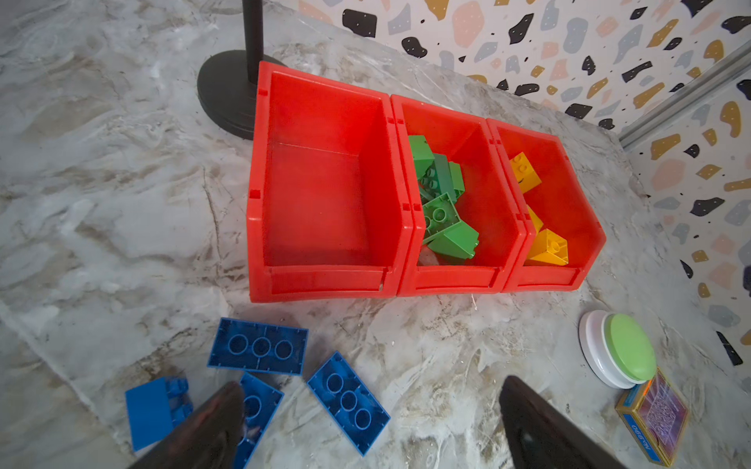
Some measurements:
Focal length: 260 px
For 'the gripper does not have the blue brick @ (157, 403) on its ___ side' to be inaccurate in the camera view, which word goes in the blank, right or left? Answer: left
Would a rule saying the gripper must be to the left of the long blue lego @ (262, 396), in the camera's view, be satisfied? Answer: no
Is the strip of image to the left of the blue brick @ (157, 403) wider than the strip to its right? Answer: no
